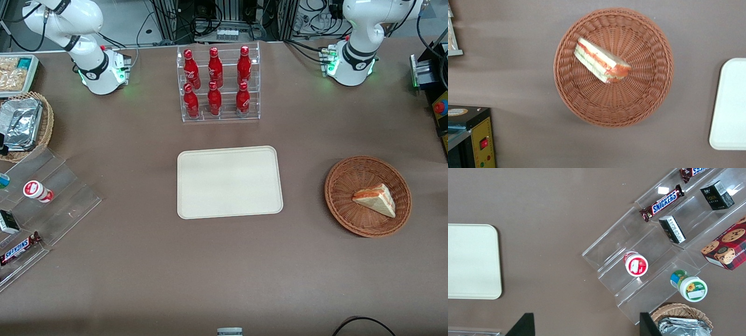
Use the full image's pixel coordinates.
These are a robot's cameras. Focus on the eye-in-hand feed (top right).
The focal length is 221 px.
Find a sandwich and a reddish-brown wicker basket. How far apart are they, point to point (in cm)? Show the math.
Sandwich: at (601, 61), depth ≈ 47.6 cm
Reddish-brown wicker basket: at (629, 98), depth ≈ 60.2 cm
Gap across the image ≈ 10.4 cm
Depth gap = 60.2 − 47.6 = 12.6 cm
Distance = √(gap across the image² + depth gap²) = √(10.4² + 12.6²) = 16.3 cm
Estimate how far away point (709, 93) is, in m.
0.606
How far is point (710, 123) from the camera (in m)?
0.633
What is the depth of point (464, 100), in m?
0.630
